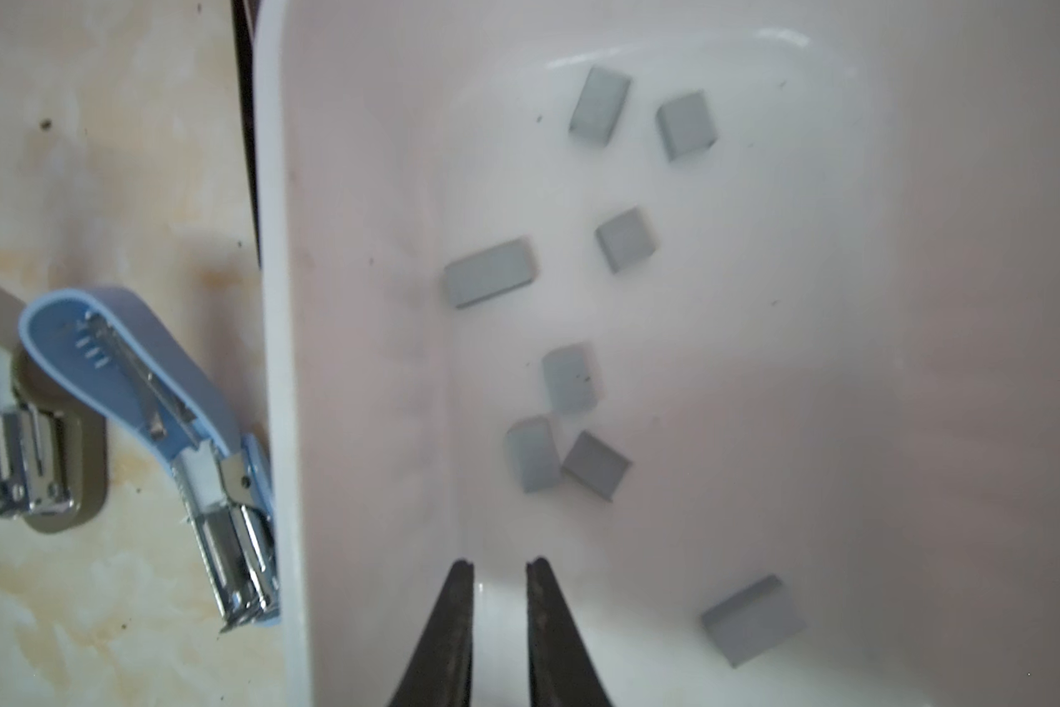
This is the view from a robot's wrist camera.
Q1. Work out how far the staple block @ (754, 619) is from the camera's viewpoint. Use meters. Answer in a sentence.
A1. The range from the camera to the staple block @ (754, 619) is 0.125 meters.

